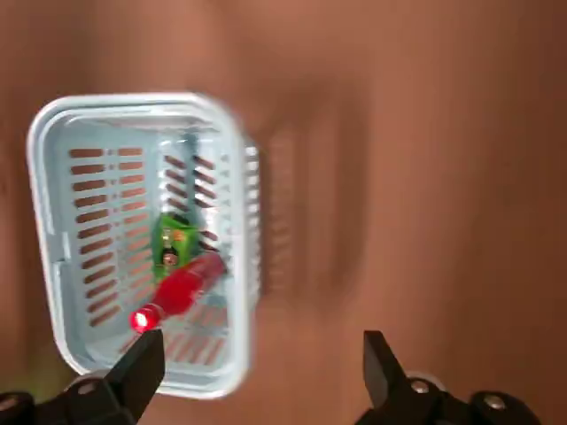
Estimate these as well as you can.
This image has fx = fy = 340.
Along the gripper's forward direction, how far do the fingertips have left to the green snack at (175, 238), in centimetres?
35.0 centimetres or so.
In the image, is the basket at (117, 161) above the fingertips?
Yes.
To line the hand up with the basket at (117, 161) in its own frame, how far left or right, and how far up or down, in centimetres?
The gripper should go 21.3 centimetres to the left and 8.9 centimetres up.
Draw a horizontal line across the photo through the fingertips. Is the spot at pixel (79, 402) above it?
No.
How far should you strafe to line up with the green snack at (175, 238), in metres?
Probably 0.154 metres to the left.
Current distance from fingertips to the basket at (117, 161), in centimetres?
Around 38.2 centimetres, I'd say.
